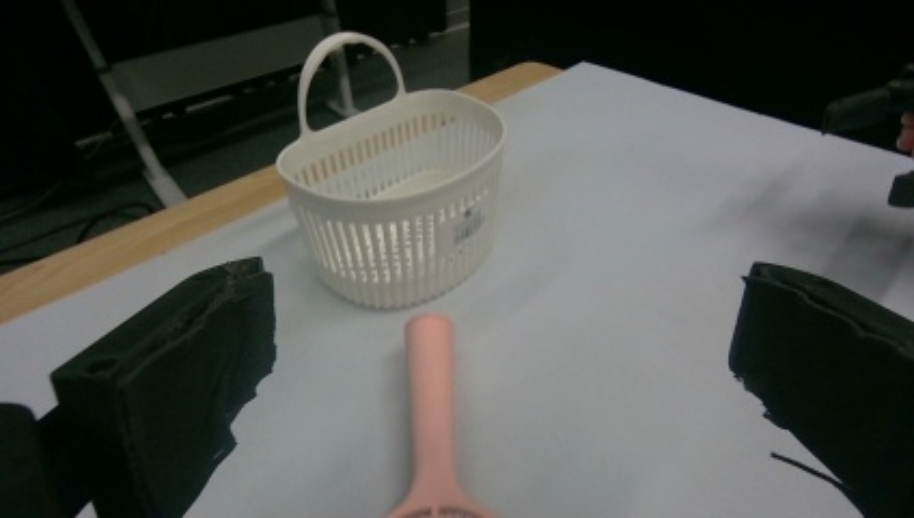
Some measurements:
Question: What's the real length of the handle at pixel (430, 329), longest dimension? Tell me briefly.
Answer: About 9.7cm, I think.

Question: Give your best guess for how wide the handle at pixel (430, 329) is. Tell me briefly.
Answer: Around 2.1cm across.

Question: Estimate the distance between the camera and the basket at pixel (389, 175). Tell me briefly.
Answer: Roughly 38.7cm from the viewpoint.

